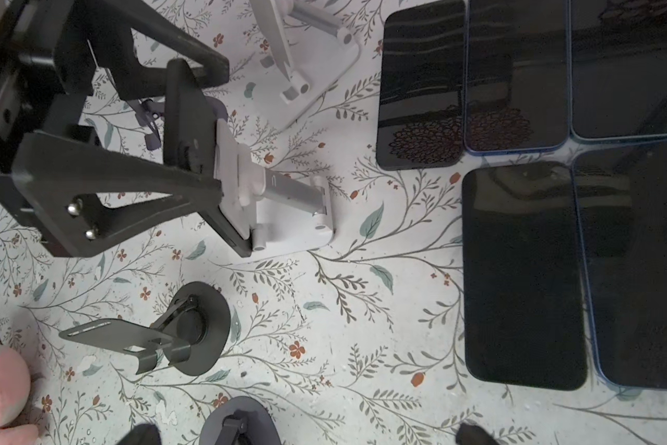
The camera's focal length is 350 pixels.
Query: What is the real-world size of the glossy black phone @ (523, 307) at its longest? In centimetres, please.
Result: 14.6
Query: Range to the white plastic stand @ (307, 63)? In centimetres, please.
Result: 36.1
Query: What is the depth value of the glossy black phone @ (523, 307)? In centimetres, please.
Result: 24.3
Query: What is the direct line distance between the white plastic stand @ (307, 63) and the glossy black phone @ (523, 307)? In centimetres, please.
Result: 28.8
